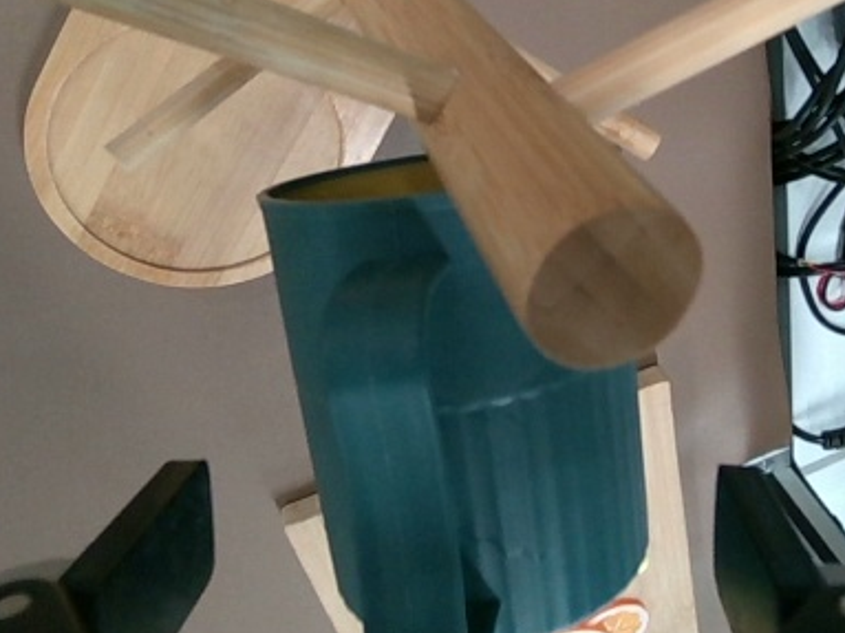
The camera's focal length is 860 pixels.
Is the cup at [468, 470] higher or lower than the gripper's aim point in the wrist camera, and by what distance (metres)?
Up by 0.012 meters
